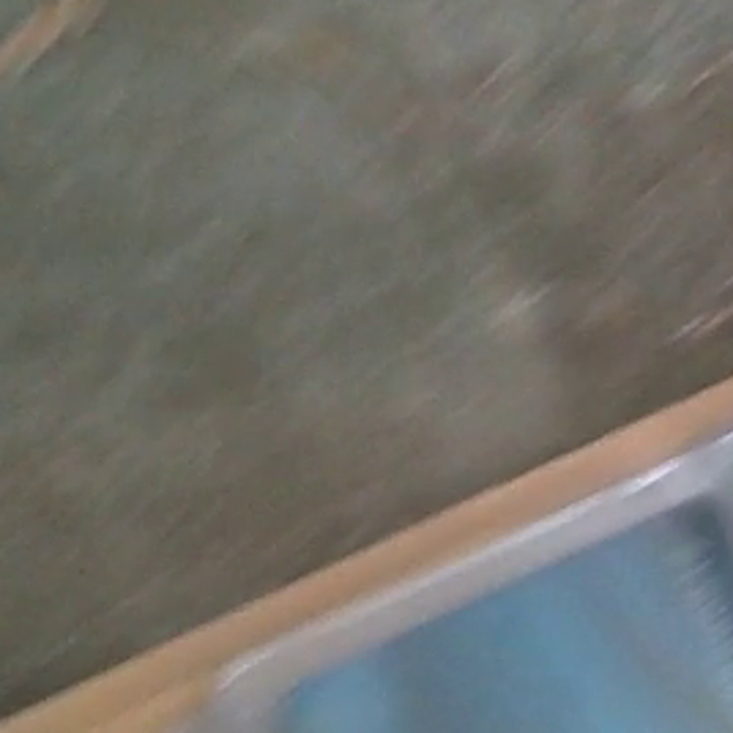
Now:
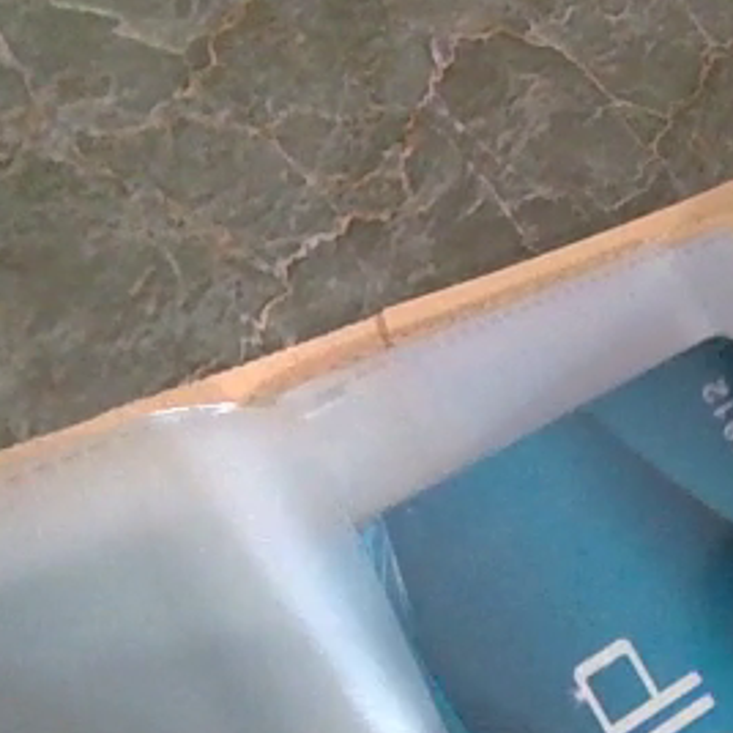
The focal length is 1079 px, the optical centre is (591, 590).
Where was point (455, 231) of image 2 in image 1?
out of view
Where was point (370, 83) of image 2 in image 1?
out of view
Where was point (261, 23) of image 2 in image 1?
out of view
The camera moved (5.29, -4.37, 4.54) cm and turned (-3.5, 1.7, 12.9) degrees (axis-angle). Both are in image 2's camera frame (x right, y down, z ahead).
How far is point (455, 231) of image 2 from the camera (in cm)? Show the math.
Match in image 1: out of view, so can't triangulate
Estimated depth ≈ 12.2 cm
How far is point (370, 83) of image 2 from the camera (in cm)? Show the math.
Match in image 1: out of view, so can't triangulate
Estimated depth ≈ 12.1 cm
